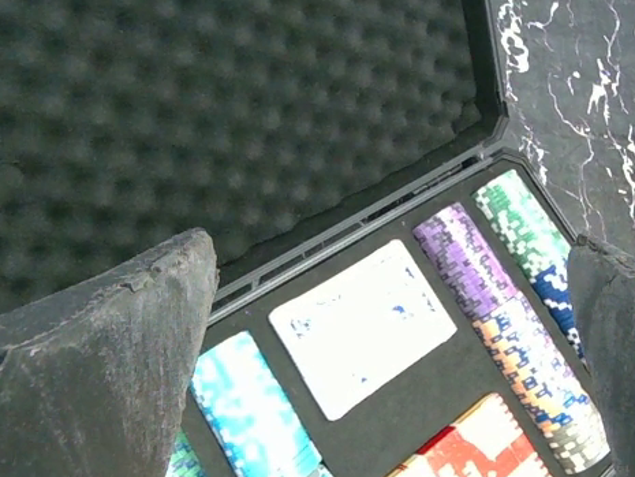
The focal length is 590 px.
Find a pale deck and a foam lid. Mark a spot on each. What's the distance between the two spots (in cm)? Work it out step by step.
Pale deck: pixel (363, 327), depth ≈ 33.4 cm
Foam lid: pixel (172, 47), depth ≈ 29.6 cm
Difference in the image plane ≈ 17.7 cm
Depth difference = 33.4 - 29.6 = 3.8 cm
Distance = sqrt(difference in the image plane^2 + depth difference^2) = sqrt(17.7^2 + 3.8^2) = 18.1 cm
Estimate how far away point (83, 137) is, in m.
0.282
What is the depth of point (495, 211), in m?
0.389
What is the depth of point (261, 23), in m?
0.320
